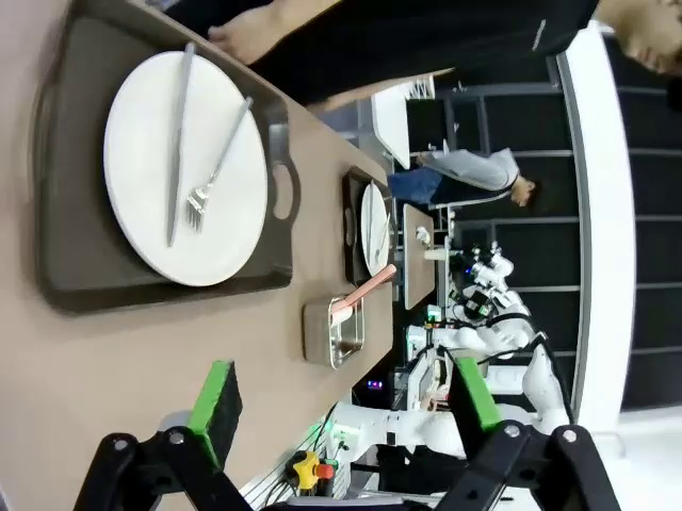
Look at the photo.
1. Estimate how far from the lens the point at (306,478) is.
84.0 cm.
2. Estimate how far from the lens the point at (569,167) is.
405.0 cm.
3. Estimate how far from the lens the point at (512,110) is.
420.8 cm.
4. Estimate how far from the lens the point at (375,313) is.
107.9 cm.
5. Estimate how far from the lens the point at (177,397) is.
37.1 cm.
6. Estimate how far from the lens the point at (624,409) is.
394.6 cm.
